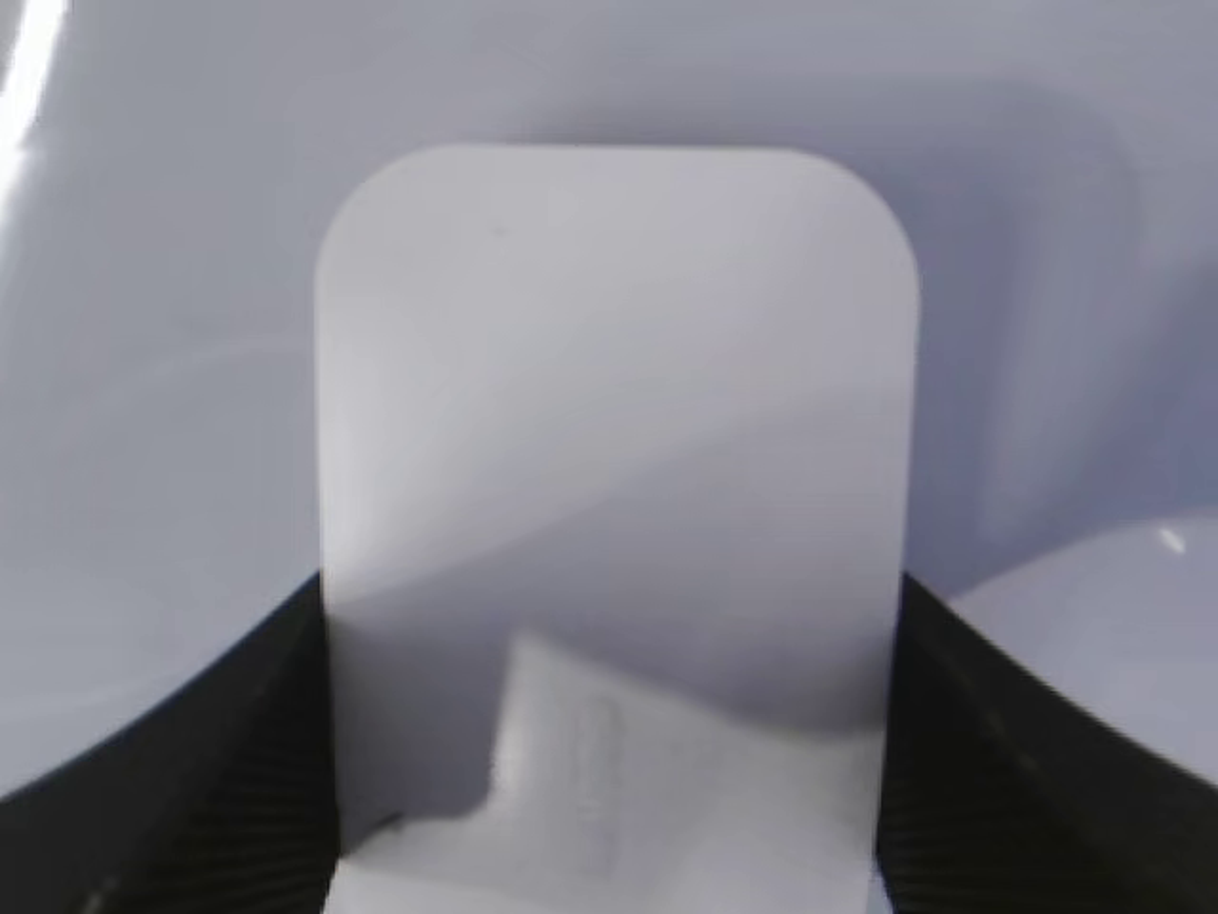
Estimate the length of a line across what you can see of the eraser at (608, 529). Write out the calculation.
True span ≈ 6.1 cm
Opposite edges: (320, 529), (903, 529)
Apparent span = 903 - 320 = 583 px
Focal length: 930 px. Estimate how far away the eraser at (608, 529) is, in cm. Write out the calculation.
Depth = focal length × true span / apparent span = 930 × 6.1 / 583 = 9.7 cm
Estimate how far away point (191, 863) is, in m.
0.070
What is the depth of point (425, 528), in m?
0.098
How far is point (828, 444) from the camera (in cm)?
9.5
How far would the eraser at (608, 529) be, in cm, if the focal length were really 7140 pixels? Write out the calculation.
Depth = focal length × true span / apparent span = 7140 × 6.1 / 583 = 74.7 cm
